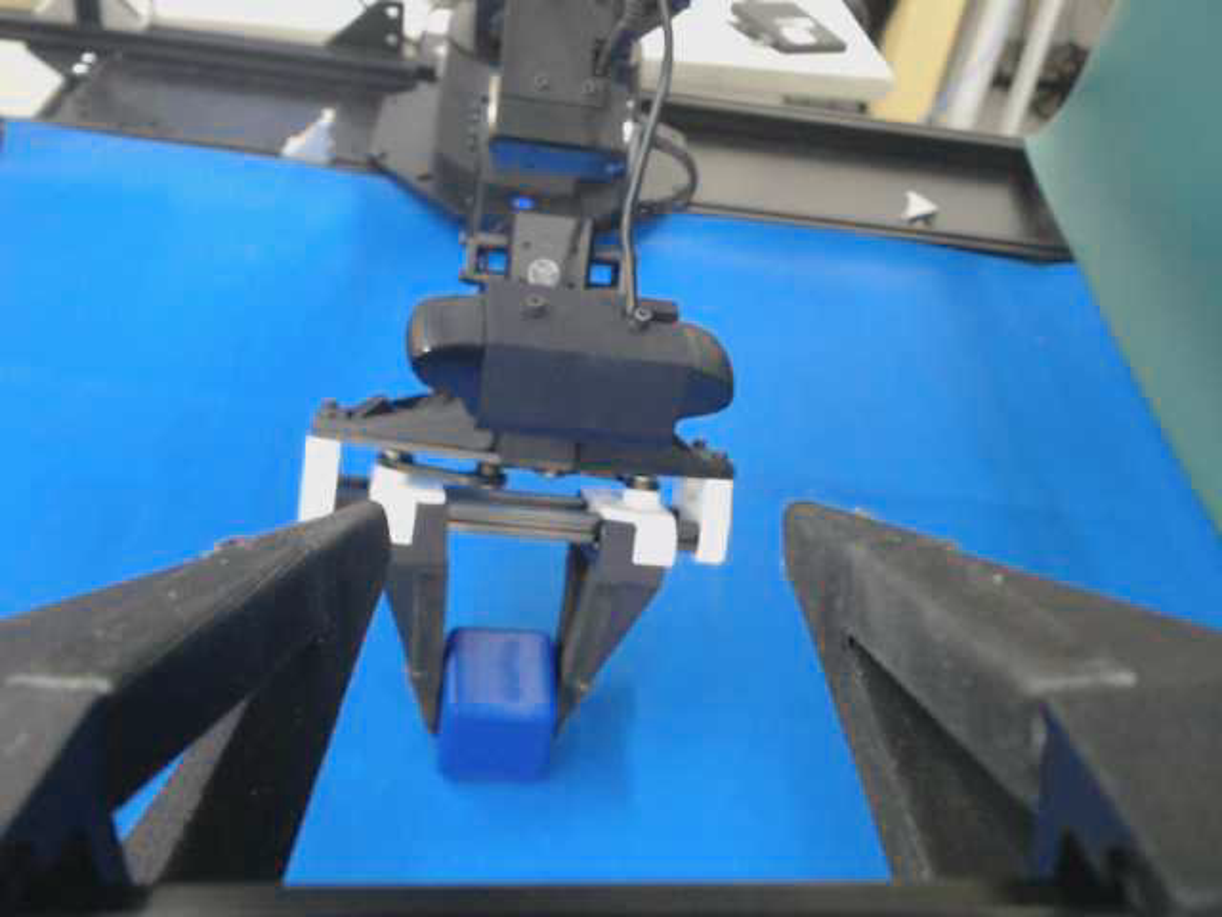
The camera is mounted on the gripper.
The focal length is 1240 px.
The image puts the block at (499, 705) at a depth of 418 millimeters.
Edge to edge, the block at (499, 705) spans 39 millimeters.
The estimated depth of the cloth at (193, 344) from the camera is 609 millimeters.
